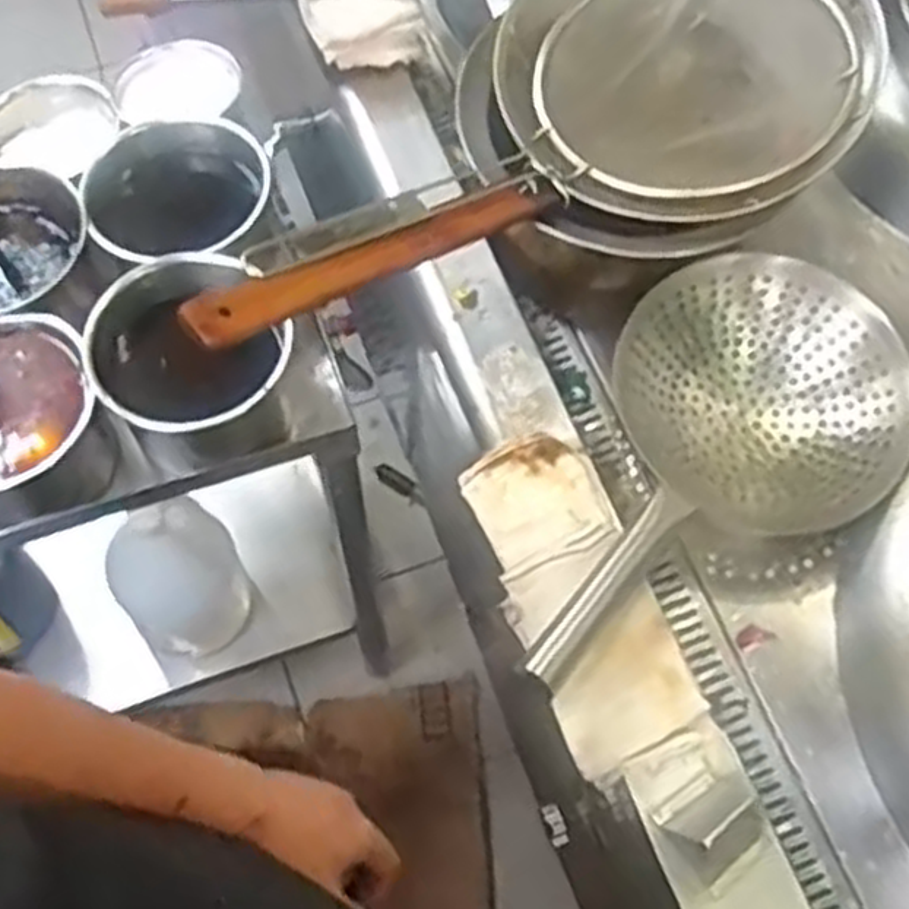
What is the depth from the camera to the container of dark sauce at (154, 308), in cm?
85.2
